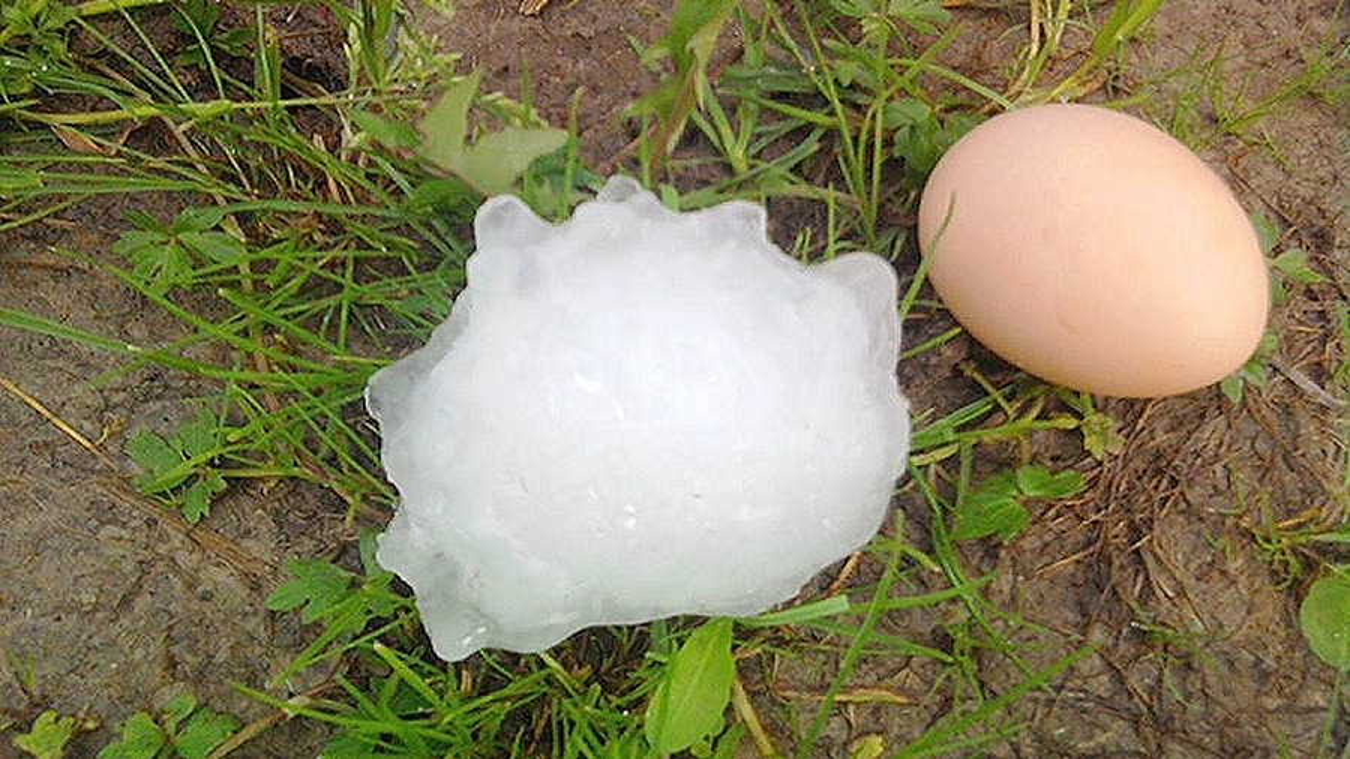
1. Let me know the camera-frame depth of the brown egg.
33.1 cm
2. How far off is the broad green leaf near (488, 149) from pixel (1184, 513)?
13.6 cm
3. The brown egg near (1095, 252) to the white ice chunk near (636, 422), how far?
7.8 cm
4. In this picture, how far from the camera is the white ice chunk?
31.3 cm
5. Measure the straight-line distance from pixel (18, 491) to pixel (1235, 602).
21.1 cm
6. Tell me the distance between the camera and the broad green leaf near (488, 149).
34.9 cm
